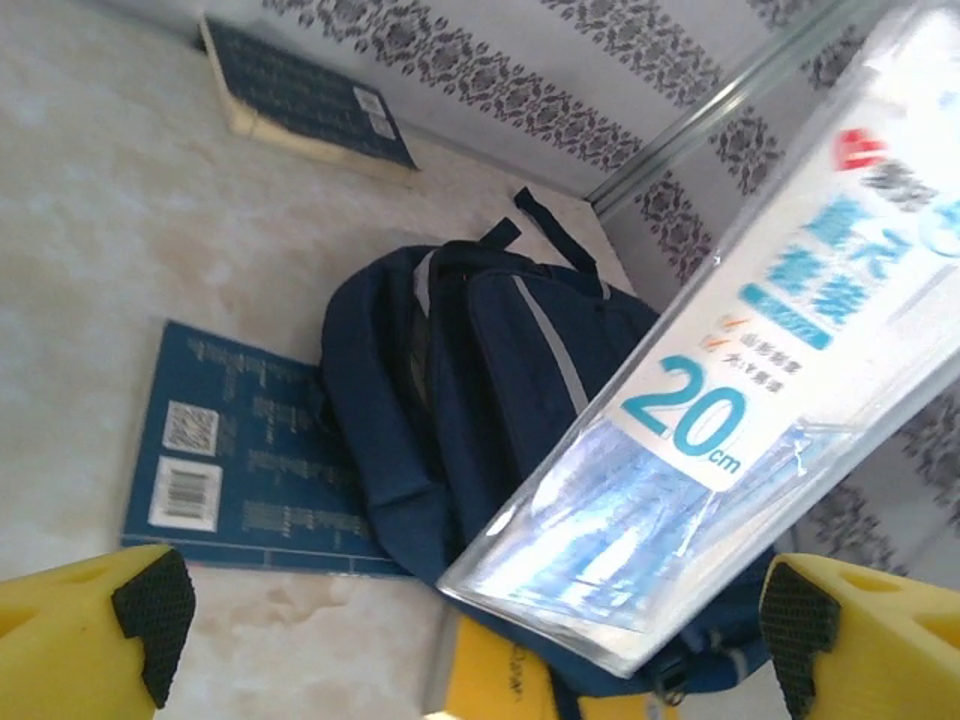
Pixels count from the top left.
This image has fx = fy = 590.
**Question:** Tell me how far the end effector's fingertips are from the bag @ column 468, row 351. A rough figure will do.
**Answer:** about 294 mm

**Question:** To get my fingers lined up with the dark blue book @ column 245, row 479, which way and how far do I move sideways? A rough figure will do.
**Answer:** left: 121 mm

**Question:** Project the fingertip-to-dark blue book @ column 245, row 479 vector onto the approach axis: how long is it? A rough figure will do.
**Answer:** about 183 mm

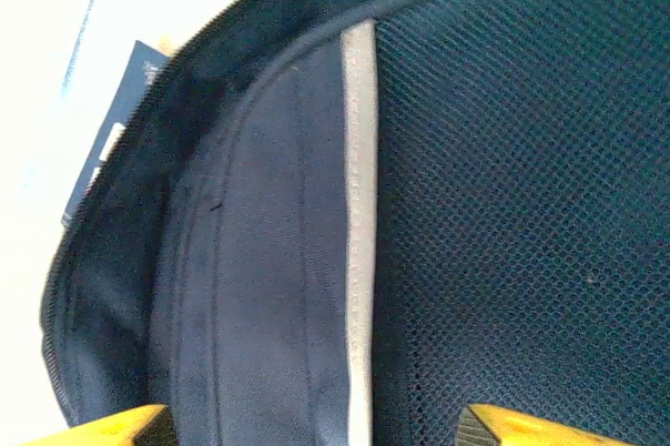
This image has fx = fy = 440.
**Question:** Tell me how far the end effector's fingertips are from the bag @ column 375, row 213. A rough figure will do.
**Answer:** about 59 mm

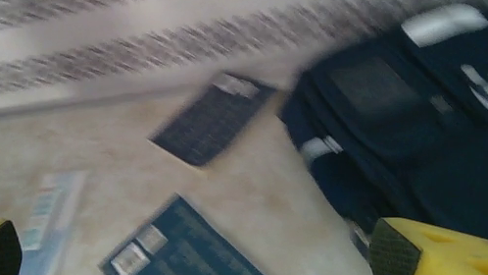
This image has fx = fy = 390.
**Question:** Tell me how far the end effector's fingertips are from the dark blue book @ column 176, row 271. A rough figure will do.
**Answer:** about 362 mm

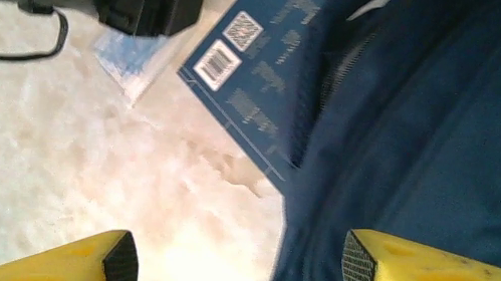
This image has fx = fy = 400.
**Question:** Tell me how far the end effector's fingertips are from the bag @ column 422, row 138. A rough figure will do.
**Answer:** about 135 mm

